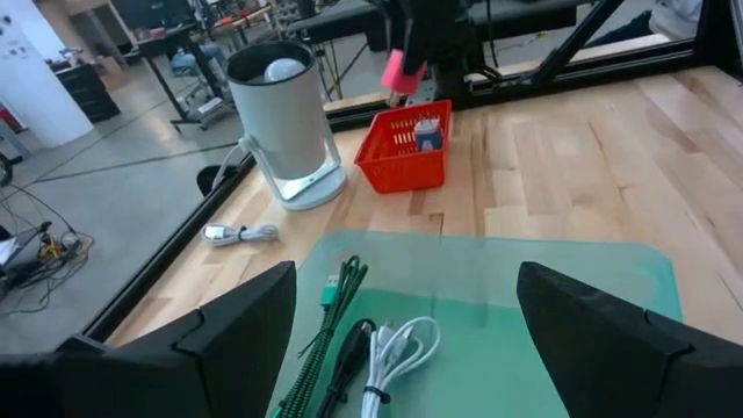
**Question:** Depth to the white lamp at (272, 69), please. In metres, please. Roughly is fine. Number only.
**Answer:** 0.45

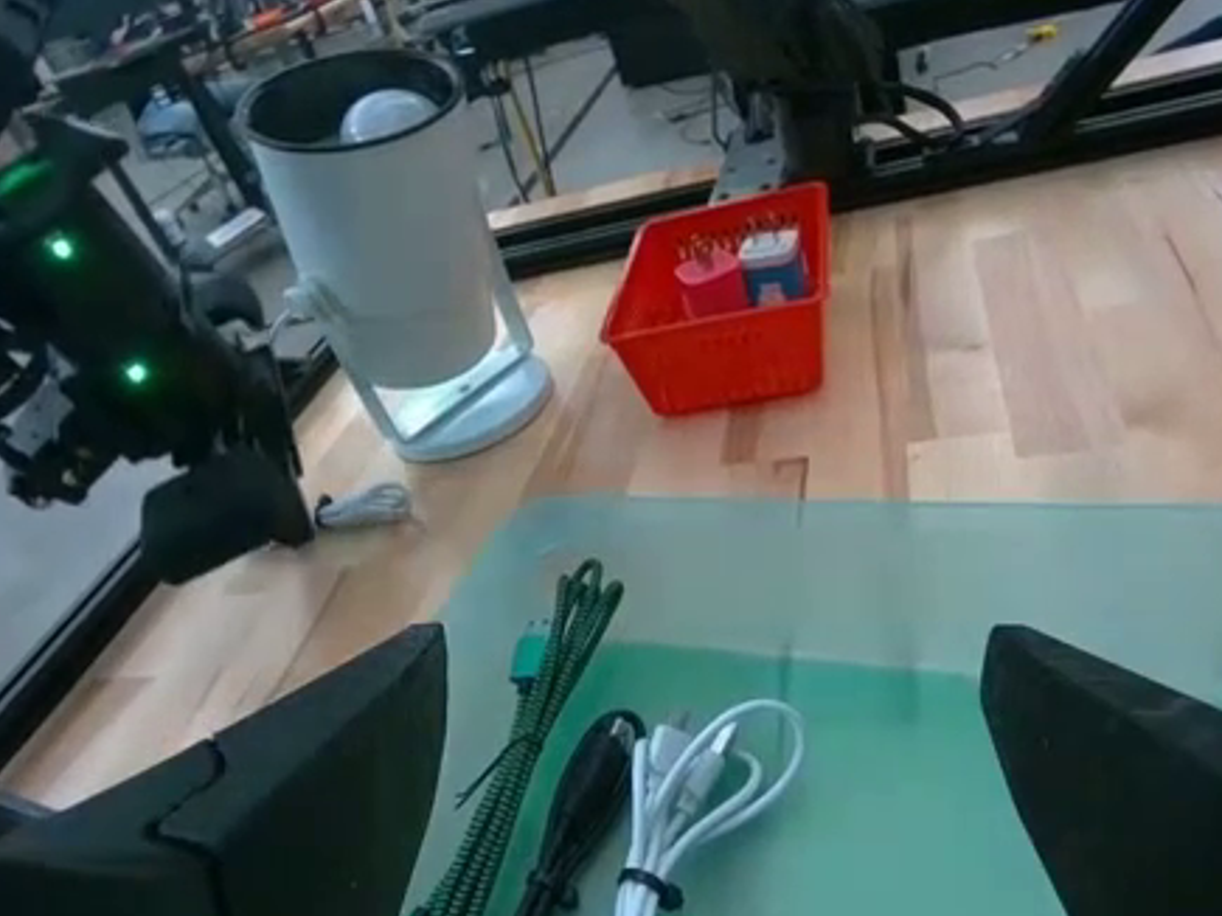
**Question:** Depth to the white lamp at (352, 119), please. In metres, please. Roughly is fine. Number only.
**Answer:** 0.44

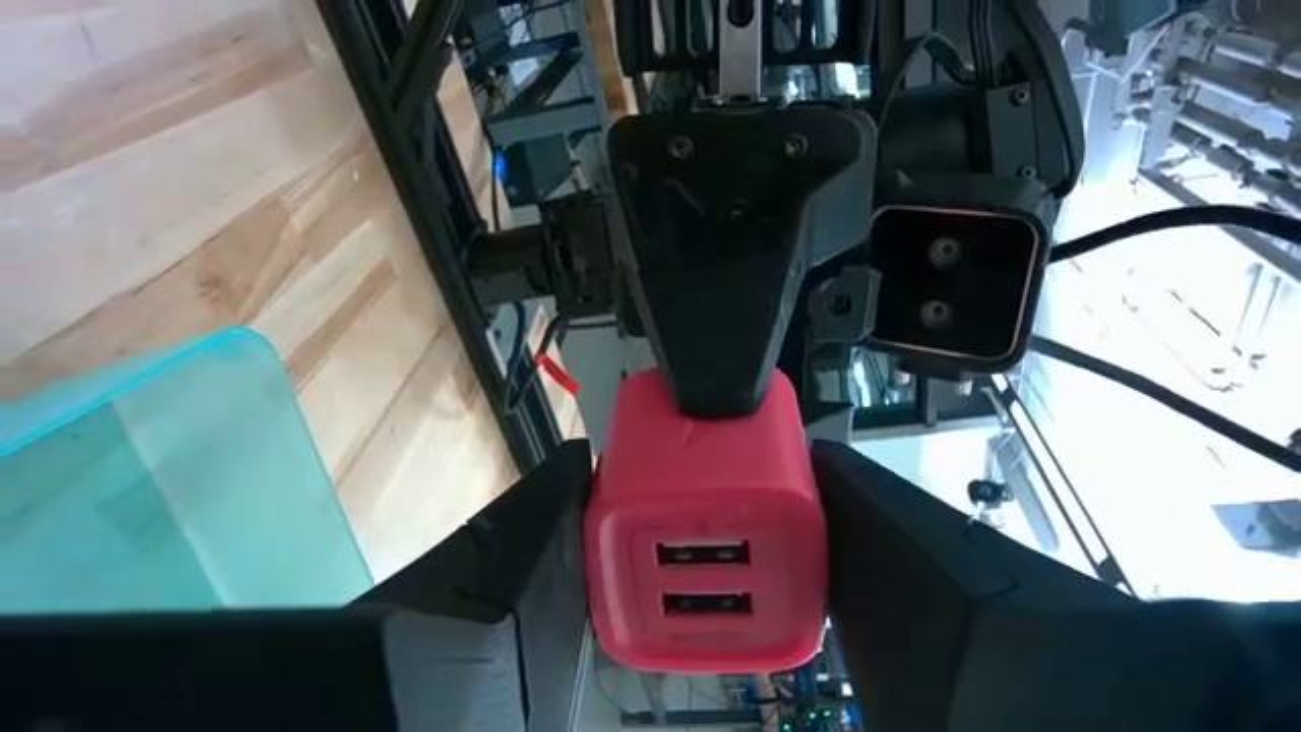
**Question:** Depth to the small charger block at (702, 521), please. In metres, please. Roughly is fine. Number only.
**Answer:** 0.09

